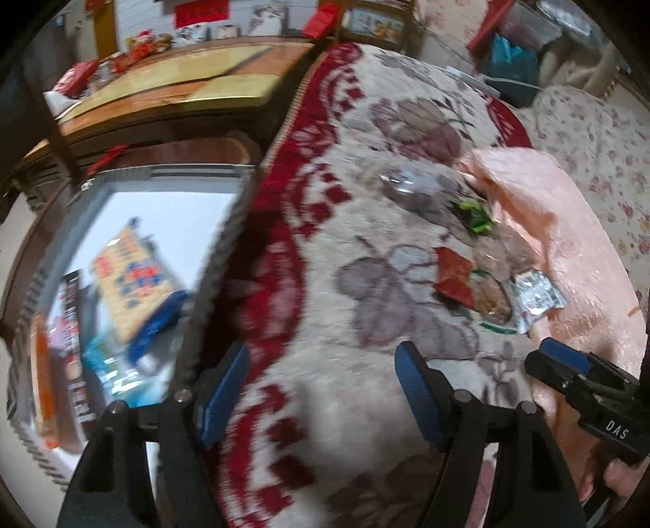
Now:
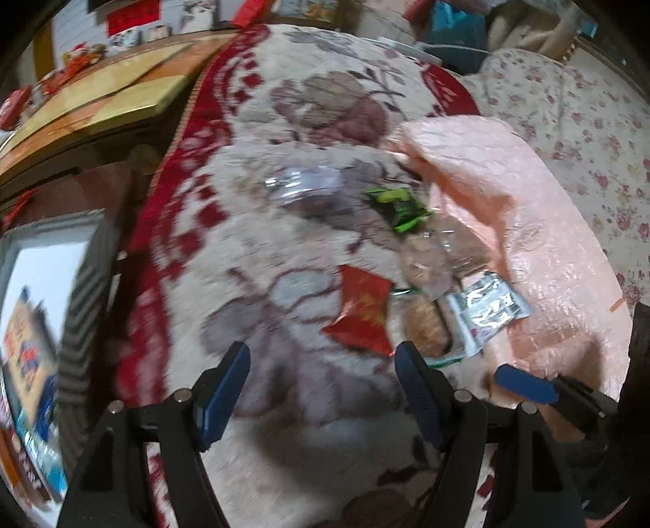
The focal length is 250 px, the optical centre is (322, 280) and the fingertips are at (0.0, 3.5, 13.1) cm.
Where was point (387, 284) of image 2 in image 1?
[470, 264]
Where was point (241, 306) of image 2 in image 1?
[367, 264]
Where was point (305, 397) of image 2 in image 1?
[418, 333]
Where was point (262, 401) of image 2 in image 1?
[387, 333]
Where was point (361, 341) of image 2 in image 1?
[459, 298]
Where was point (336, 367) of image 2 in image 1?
[438, 317]
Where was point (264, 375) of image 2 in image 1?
[389, 313]
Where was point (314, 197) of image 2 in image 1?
[421, 195]
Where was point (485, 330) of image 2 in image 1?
[532, 313]
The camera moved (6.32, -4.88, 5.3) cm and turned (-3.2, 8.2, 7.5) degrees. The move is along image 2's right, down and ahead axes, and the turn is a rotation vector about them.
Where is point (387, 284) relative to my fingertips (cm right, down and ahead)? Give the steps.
In image 1: (470, 264)
Lens distortion: too large to triangulate
Depth by eye ≈ 18.3 cm
Right of the camera ≈ 4.9 cm
Down from the camera ≈ 0.4 cm
Offset = (right, down, depth) − fingertips = (4.9, 0.4, 18.3) − (0.0, 3.5, 13.1) = (4.9, -3.1, 5.2) cm
If I closed now, would that point be between the fingertips? no
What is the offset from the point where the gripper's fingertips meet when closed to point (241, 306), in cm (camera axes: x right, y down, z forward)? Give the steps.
In image 1: (367, 264)
Lens distortion: small
Without the rotation = (367, 264) rotated by (3.2, -8.2, -7.5) degrees = (328, 247)
Shift in x = 328 − 241 = 87 px
Pixels from centre = 328 − 322 = 6 px
Depth = (focal length × move right − pixels from centre × move ahead) / shift = (250 × 6.32 − 6 × 5.3) / 87 = (1580 − 31.8) / 87 = 1548.2 / 87 = 17.8 cm
Right of the camera ≈ -5.9 cm
Down from the camera ≈ 2.0 cm
Offset = (right, down, depth) − fingertips = (-5.9, 2.0, 17.8) − (0.0, 3.5, 13.1) = (-5.9, -1.5, 4.7) cm
If I closed now, would that point be between the fingertips? no
